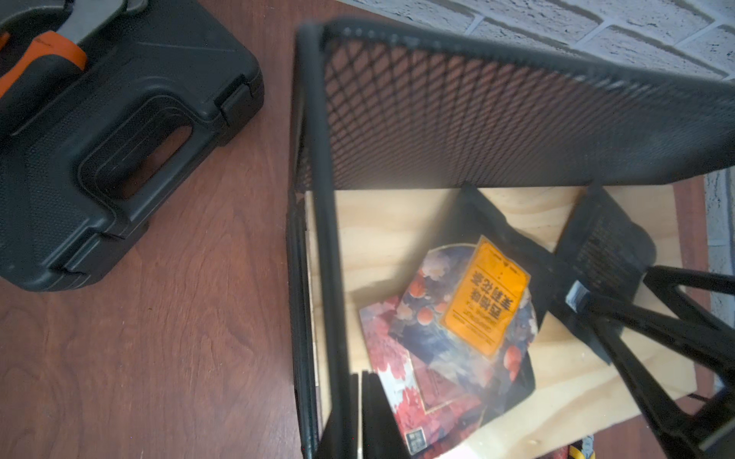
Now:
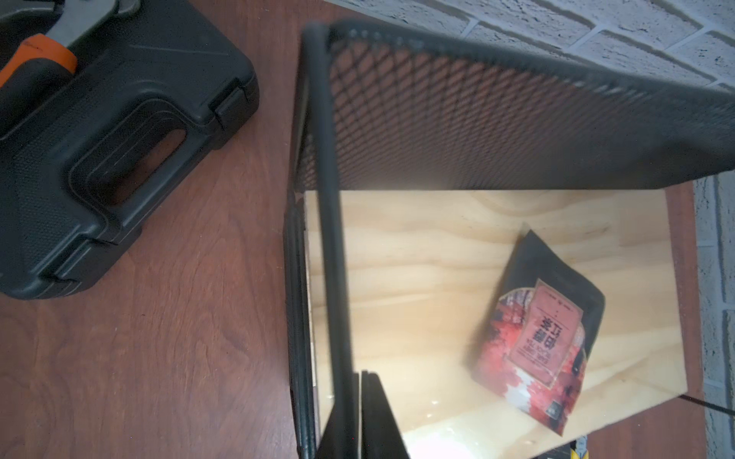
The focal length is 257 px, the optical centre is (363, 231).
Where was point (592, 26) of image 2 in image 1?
[599, 22]
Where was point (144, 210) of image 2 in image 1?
[151, 205]
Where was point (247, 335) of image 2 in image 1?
[252, 330]
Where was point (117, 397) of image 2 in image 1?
[124, 389]
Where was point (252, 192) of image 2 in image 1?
[257, 189]
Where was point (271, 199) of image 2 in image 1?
[276, 196]
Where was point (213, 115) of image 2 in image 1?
[219, 111]
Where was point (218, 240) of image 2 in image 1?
[223, 236]
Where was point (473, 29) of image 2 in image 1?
[478, 25]
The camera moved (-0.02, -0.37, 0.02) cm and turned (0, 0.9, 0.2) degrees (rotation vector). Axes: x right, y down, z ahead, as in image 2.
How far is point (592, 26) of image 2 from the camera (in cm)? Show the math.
Same point in image 1: (599, 22)
Lens distortion: small, but non-square pixels can throw off triangulation
Depth ≈ 39.2 cm
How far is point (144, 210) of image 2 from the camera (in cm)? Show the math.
Same point in image 1: (151, 205)
Lens distortion: small
Corrected for the turn = (151, 205) rotated by (0, -0.9, -0.2) degrees = (144, 205)
Disparity in y = 205 − 210 = -5 px, too small to triangulate
Depth ≈ 21.6 cm
